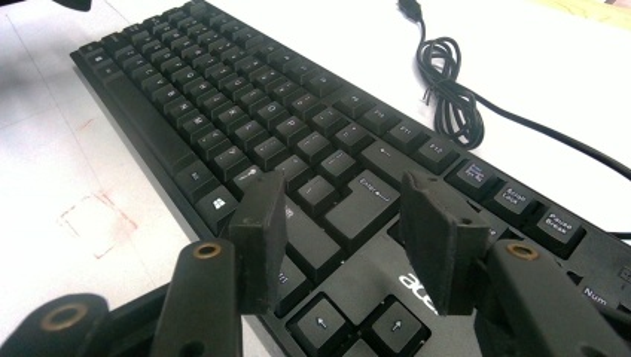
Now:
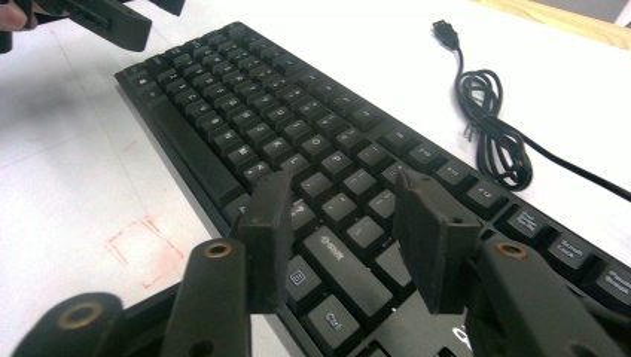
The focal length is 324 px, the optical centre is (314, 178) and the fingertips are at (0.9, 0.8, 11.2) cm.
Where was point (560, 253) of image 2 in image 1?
[505, 201]
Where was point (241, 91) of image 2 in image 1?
[200, 64]
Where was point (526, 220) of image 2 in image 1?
[474, 172]
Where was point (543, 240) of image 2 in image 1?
[491, 190]
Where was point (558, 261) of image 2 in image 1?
[503, 207]
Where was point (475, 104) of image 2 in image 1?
[434, 71]
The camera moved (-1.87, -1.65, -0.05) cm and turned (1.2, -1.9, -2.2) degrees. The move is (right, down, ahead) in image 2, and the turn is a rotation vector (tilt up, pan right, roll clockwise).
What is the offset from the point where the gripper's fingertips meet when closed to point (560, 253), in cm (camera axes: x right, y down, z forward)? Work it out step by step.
Same point in image 1: (505, 201)
Lens distortion: small
With the camera's turn undone = (505, 201) rotated by (-1.2, 1.9, 2.2) degrees = (519, 216)
Disparity in x = 519 - 560 = -41 px
Pixels from centre = 519 - 314 = 205 px
Depth = (focal length * move right - pixels from centre * move ahead) / disparity = (324 * (-1.87) - 205 * (-0.05)) / (-41) = (-605.88 - (-10.25)) / (-41) = -595.63 / (-41) = 14.5 cm
Right of the camera = (x - centre x) * depth / focal length = (560 - 314) * 14.5 / 324 = 11.0 cm
Down from the camera = (y - centre y) * depth / focal length = (253 - 178) * 14.5 / 324 = 3.4 cm
From the fingertips = (right, down, depth) - fingertips = (11.0, 3.4, 14.5) - (0.9, 0.8, 11.2) = (10.1, 2.6, 3.3) cm
Between the fingers? no
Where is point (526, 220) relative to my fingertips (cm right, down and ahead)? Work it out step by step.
Same point in image 1: (474, 172)
Lens distortion: small
With the camera's turn undone = (474, 172) rotated by (-1.2, 1.9, 2.2) degrees = (488, 185)
Disparity in x = 488 - 526 = -38 px
Pixels from centre = 488 - 314 = 174 px
Depth = (focal length * move right - pixels from centre * move ahead) / disparity = (324 * (-1.87) - 174 * (-0.05)) / (-38) = (-605.88 - (-8.7)) / (-38) = -597.18 / (-38) = 15.7 cm
Right of the camera = (x - centre x) * depth / focal length = (526 - 314) * 15.7 / 324 = 10.3 cm
Down from the camera = (y - centre y) * depth / focal length = (220 - 178) * 15.7 / 324 = 2.0 cm
From the fingertips = (right, down, depth) - fingertips = (10.3, 2.0, 15.7) - (0.9, 0.8, 11.2) = (9.4, 1.2, 4.5) cm
Between the fingers? no
